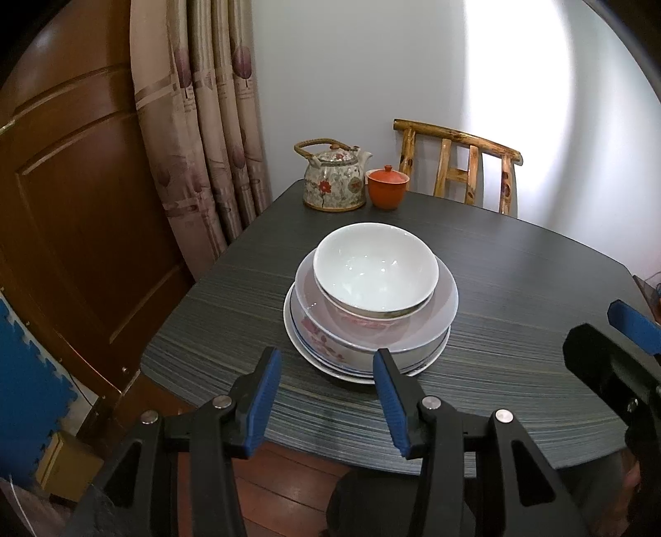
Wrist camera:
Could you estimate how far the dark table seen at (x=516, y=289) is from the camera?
0.328 metres.
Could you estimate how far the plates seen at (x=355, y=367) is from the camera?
0.204 metres.
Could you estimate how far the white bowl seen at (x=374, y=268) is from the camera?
0.235 metres.
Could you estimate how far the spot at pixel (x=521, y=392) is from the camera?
0.207 metres.
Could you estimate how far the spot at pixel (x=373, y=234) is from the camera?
0.251 metres.
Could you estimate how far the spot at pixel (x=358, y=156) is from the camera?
0.484 metres.
